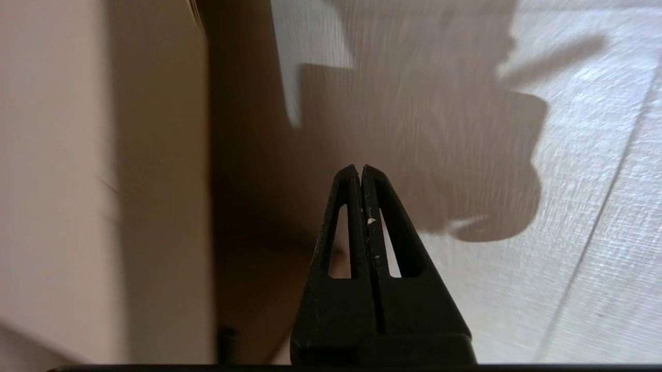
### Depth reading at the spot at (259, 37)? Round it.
18 cm

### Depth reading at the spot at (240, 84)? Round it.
20 cm

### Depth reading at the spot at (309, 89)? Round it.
18 cm

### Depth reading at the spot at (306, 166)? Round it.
21 cm

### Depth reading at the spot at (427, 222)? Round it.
19 cm

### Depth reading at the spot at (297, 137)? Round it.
20 cm

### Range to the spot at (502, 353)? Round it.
21 cm

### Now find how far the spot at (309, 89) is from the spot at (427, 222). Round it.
10 cm

